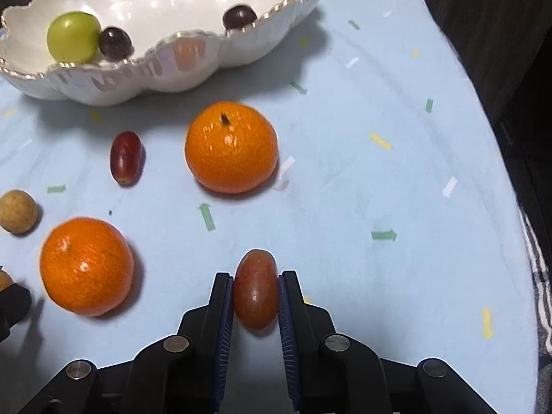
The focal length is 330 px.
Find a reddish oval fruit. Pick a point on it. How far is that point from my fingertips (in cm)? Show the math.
Where the fingertips would meet: at (257, 286), depth ~ 12.9 cm
Reddish oval fruit: at (254, 286), depth ~ 10.9 cm
Ahead = object depth - fingertip depth = 10.9 - 12.9 = -2.0 cm
Right of the fingertips ~ -0.1 cm
Down from the fingertips ~ -0.6 cm
Straight-line distance = sqrt(ahead**2 + right**2 + down**2) = sqrt((-2.0)**2 + (-0.1)**2 + (-0.6)**2) = 2.1 cm
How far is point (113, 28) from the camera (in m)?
0.215
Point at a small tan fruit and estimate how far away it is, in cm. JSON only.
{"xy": [17, 210], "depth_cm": 14.8}
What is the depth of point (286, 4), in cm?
15.0
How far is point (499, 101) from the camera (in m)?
0.574
